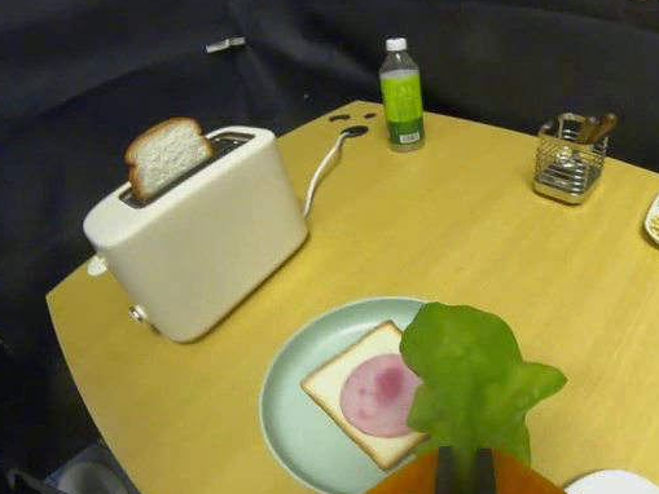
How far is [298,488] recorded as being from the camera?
0.287m

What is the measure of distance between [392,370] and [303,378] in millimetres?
82

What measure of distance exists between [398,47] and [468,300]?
454 millimetres

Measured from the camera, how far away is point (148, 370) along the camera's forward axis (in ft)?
1.434

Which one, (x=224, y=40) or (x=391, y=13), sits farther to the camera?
(x=224, y=40)

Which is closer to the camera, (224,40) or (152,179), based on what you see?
(152,179)

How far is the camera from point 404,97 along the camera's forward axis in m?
0.625

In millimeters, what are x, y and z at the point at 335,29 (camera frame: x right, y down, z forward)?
(-31, -575, 870)

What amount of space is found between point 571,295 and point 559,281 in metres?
0.024

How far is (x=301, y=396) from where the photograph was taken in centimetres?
33.9

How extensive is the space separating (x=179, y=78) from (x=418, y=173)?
30.63 inches

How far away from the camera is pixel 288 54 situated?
1014mm

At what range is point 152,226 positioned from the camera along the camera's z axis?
0.369 metres

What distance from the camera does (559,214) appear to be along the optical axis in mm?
472

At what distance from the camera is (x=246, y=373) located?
39.7 centimetres

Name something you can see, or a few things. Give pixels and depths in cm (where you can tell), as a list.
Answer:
- leafy greens (471, 375)
- pale green plate (291, 414): 32.6 cm
- wire utensil holder (570, 157)
- green bottle (404, 93): 61.9 cm
- round pink ham slice (379, 396): 30.5 cm
- white toaster (200, 241): 41.4 cm

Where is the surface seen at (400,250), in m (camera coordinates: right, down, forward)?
(0.081, 0.004, 0.484)

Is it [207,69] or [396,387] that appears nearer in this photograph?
[396,387]
